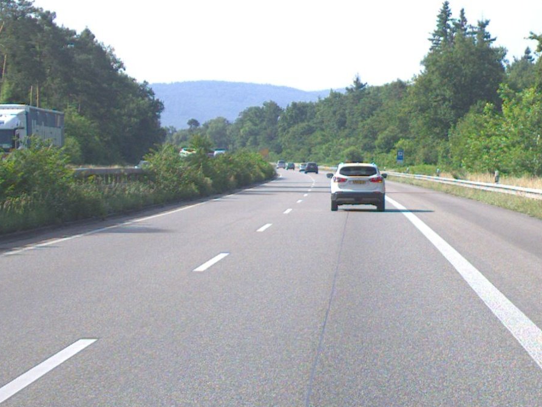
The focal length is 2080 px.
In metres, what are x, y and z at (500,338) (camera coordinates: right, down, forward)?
(1.95, 1.14, 17.56)

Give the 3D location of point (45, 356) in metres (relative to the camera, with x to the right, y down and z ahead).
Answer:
(-1.73, 1.17, 16.10)

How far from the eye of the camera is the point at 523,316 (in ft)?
65.4

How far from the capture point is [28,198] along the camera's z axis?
43.8 m

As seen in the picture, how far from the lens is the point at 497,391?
13.6 metres

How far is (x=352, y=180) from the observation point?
67018 mm

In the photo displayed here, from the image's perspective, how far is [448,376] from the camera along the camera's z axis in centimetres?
1454

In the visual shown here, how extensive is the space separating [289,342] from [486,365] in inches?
95.0

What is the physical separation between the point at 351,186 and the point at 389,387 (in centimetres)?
5293

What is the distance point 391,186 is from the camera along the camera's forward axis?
2626 inches

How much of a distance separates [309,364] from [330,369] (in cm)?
46

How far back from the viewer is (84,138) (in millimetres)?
55041

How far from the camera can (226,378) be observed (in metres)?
14.5

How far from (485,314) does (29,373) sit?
22.4 ft

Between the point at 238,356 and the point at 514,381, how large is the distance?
2.65 m

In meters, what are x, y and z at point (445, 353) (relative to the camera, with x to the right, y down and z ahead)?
(1.36, 1.17, 16.25)

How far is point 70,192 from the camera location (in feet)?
157

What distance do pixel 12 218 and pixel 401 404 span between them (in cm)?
2753
